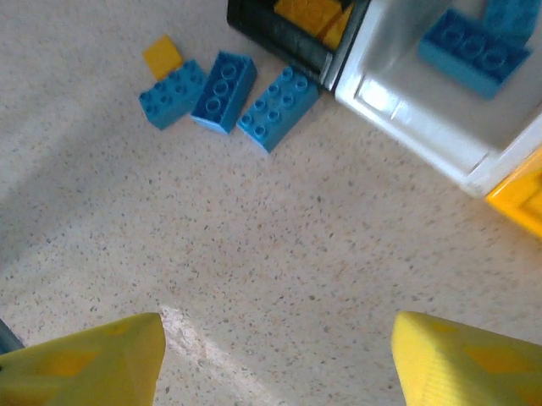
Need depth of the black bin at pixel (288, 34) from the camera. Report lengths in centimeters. Approximately 25.0 cm.
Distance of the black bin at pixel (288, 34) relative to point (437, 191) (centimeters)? It comes to 16.1 cm.
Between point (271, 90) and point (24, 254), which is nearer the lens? Point (271, 90) is nearer the lens.
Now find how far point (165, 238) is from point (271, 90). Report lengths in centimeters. Straight line: 15.3 cm.
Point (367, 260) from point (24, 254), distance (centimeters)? Straight line: 32.8 cm.
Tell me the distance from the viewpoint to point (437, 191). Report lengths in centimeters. Estimated at 23.6 cm.
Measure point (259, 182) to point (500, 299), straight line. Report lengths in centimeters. Just about 18.8 cm.
